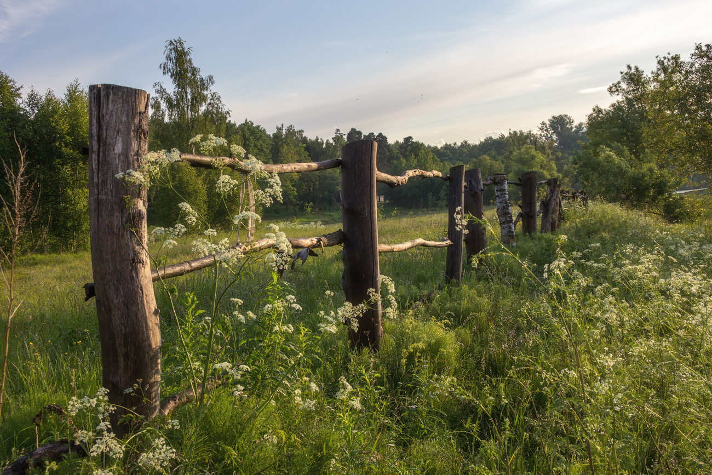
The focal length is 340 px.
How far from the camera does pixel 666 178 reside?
1947 centimetres

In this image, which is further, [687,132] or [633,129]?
[633,129]

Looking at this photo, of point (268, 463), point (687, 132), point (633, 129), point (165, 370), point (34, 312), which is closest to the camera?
point (268, 463)

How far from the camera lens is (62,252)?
63.7 ft

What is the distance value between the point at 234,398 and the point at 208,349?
2.75ft

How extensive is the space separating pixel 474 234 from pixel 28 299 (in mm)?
9221

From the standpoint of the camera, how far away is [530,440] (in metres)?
2.47

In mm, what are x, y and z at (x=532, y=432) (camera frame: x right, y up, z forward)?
(1337, -1476, 2605)

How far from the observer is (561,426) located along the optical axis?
2.12m

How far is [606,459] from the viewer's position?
5.34 feet

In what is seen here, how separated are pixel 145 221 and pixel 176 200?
81.4 feet

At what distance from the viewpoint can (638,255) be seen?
12.8ft

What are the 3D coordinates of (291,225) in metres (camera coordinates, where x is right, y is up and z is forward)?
(-0.73, 0.14, 3.90)

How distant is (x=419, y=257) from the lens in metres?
8.45

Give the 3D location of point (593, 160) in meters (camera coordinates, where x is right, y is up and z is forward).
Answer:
(18.76, 6.09, 27.12)

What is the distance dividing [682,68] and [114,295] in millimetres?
21018

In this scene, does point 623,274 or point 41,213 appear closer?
point 623,274

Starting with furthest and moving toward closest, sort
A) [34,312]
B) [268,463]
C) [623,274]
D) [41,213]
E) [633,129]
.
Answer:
[633,129] > [41,213] > [34,312] > [623,274] > [268,463]

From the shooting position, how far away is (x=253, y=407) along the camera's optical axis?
221cm

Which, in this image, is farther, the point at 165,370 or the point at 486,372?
the point at 486,372

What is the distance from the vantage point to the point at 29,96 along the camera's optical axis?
2136cm

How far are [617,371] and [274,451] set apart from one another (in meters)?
2.25

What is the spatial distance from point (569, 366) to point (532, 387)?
1.23 feet
